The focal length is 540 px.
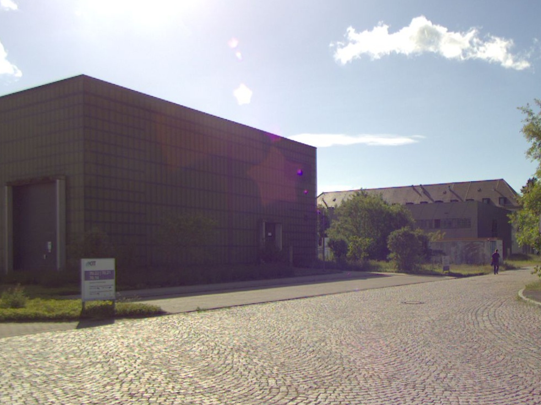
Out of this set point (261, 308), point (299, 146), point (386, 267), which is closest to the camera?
point (261, 308)

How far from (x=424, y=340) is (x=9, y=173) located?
3049 centimetres

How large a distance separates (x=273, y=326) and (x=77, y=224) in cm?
2119

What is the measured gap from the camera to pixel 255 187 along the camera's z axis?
41.3 meters

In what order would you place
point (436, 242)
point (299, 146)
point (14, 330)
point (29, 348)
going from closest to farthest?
point (29, 348), point (14, 330), point (299, 146), point (436, 242)

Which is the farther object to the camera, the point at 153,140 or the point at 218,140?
the point at 218,140

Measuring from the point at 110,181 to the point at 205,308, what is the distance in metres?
18.6

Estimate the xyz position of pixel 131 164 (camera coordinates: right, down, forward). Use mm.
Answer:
(-7796, -2028, 32367)

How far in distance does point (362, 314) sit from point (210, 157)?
1040 inches

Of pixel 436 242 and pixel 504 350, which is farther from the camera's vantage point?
pixel 436 242

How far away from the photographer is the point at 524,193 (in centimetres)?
2495

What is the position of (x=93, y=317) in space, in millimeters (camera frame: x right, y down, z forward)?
(-3958, 2523, 12716)

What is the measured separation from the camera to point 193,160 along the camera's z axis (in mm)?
36234

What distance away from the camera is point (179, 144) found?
35.4m

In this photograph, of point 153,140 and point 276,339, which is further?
point 153,140

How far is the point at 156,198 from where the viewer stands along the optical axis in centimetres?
3346

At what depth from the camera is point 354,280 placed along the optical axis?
1001 inches

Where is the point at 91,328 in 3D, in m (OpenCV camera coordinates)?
(-3.52, 2.43, 11.10)

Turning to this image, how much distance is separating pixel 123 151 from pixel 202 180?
632 cm

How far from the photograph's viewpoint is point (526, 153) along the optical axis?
23.1 m

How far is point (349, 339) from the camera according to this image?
918 centimetres

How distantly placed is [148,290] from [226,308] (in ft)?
20.3

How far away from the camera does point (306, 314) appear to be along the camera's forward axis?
1265 cm
